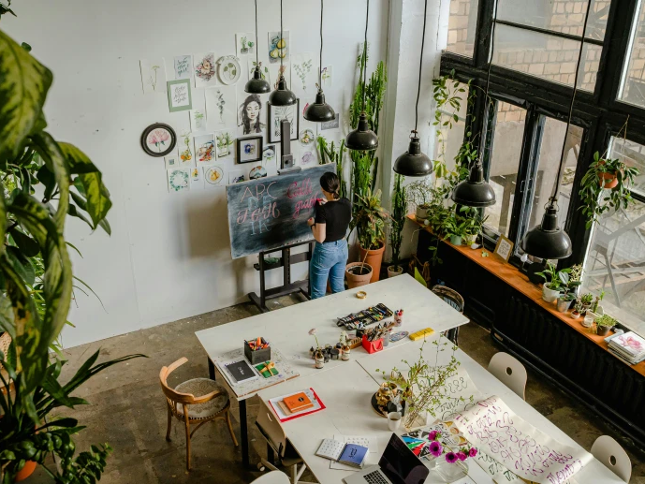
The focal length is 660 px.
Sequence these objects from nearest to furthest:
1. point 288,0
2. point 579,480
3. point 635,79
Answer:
point 579,480 → point 635,79 → point 288,0

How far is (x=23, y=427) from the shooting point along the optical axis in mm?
2199

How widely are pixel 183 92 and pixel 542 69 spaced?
3.32m

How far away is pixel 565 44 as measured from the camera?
577 cm

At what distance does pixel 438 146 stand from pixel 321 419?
4020mm

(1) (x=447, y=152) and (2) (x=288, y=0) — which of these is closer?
(2) (x=288, y=0)

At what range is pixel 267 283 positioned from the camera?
733 centimetres

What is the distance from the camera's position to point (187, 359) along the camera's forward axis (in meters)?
6.28

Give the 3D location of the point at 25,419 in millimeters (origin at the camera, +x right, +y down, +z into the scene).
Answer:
(-1019, 611, 2230)

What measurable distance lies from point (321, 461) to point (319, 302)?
1823mm

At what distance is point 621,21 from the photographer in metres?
5.15

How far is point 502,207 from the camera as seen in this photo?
22.6ft

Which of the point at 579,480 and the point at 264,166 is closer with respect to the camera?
the point at 579,480

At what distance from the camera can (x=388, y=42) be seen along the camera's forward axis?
23.2 feet

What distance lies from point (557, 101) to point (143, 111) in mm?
3731

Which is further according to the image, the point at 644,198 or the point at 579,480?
the point at 644,198

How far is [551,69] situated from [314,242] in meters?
2.93

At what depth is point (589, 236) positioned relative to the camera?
5.83 metres

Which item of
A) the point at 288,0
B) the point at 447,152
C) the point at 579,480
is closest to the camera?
the point at 579,480

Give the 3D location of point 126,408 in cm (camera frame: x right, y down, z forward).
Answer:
(-172, 146, 571)

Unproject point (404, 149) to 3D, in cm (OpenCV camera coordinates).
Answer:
(93, -105, 745)

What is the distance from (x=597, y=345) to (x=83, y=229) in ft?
15.4

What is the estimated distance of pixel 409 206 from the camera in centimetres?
769
